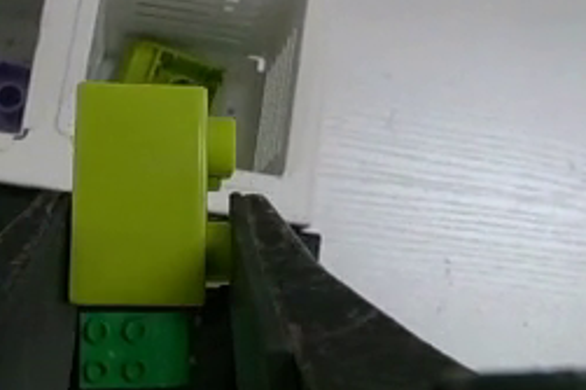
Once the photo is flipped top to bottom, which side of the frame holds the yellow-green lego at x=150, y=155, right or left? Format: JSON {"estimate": "left"}
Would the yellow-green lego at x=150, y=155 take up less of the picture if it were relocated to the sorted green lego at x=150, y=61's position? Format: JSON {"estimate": "yes"}
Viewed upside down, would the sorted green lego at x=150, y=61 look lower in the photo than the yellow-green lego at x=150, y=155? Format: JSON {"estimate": "yes"}
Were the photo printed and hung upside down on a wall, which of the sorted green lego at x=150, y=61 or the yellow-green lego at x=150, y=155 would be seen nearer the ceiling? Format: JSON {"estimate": "the yellow-green lego"}
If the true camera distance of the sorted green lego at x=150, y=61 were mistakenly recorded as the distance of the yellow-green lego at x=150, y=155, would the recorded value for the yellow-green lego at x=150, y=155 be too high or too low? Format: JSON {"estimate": "too high"}
